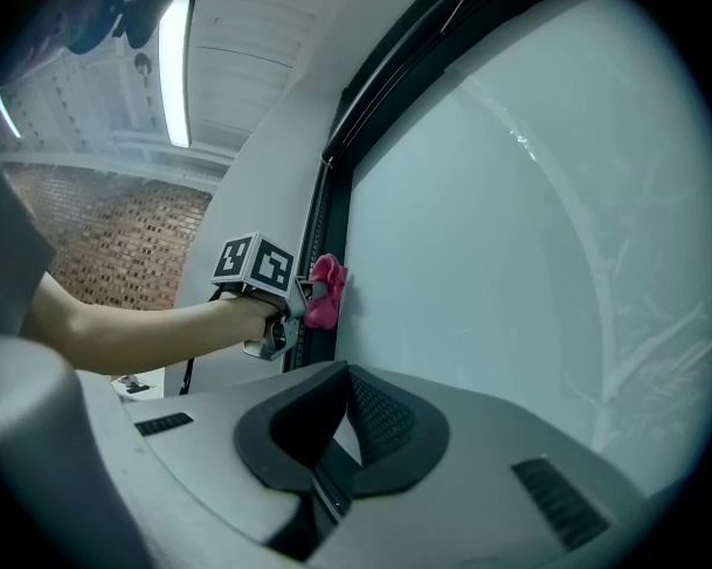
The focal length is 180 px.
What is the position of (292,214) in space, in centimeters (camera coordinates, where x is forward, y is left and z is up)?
(48.2, 18.8, 20.9)

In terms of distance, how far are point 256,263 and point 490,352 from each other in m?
0.250

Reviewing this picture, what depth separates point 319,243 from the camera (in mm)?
420

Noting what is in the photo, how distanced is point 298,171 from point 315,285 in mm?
467

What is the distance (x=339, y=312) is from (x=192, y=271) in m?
0.365

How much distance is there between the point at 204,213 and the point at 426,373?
2.245m

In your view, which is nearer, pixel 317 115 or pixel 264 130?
pixel 264 130

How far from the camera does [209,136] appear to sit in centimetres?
107.4

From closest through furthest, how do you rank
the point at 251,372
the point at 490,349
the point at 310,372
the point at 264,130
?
the point at 310,372 < the point at 490,349 < the point at 251,372 < the point at 264,130

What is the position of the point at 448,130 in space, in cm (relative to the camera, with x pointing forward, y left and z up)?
(20.5, -15.1, 24.4)

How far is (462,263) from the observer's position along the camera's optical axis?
0.174 metres

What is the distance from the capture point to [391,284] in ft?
0.885

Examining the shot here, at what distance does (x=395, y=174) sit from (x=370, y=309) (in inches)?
10.59

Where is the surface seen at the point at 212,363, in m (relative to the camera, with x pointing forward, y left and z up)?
(0.301, 0.313, -0.179)

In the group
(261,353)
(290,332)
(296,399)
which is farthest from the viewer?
(290,332)

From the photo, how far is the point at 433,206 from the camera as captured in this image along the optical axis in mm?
222

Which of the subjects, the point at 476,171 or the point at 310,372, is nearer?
the point at 310,372

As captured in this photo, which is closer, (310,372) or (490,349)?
(310,372)

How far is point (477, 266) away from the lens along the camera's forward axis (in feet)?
0.521

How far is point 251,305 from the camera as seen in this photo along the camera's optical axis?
196mm

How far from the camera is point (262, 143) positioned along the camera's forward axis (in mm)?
464

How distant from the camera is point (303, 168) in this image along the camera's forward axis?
53.1 centimetres

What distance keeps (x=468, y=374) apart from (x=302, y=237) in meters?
0.474
